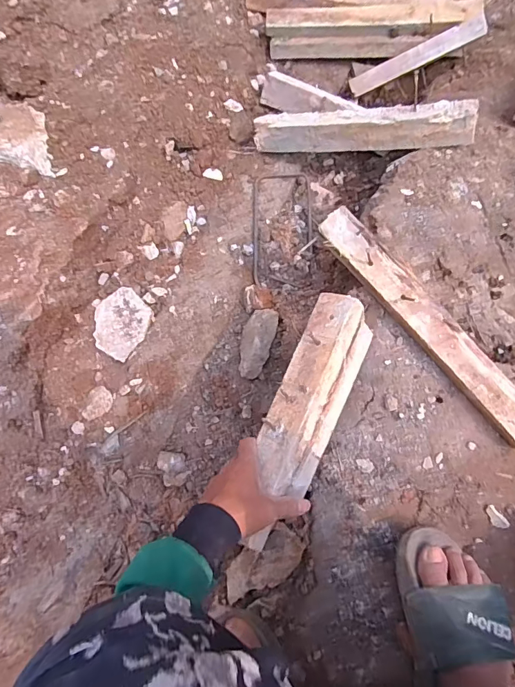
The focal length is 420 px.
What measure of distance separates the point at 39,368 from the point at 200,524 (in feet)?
1.605

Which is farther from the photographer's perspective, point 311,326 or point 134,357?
point 134,357

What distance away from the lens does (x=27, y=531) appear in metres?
0.711

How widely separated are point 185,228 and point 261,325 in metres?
0.272

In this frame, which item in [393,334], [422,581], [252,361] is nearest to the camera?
[422,581]

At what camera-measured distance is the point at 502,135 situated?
0.713m

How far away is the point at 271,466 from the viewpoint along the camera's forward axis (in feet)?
1.613

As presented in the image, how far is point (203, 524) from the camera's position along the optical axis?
0.403 metres

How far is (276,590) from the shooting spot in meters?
0.530

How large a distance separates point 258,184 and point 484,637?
2.605ft

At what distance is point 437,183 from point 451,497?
0.483 meters

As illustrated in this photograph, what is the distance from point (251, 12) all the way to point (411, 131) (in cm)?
49.2

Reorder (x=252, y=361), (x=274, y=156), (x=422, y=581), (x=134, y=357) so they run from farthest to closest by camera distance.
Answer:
1. (x=274, y=156)
2. (x=134, y=357)
3. (x=252, y=361)
4. (x=422, y=581)

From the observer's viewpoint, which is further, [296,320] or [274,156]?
[274,156]

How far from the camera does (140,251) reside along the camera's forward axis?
2.613ft

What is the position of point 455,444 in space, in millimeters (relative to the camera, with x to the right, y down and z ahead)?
(271, 138, 568)

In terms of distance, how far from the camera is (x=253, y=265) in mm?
807

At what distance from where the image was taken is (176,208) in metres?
0.834

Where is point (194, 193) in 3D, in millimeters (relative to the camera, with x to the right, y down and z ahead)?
(-128, -305, 845)

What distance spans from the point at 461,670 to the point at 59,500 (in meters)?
0.632

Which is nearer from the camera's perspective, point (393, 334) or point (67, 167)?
point (393, 334)

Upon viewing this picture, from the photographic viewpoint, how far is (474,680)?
0.435m

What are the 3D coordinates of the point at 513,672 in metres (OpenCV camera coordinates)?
(0.313, 0.402, 0.508)
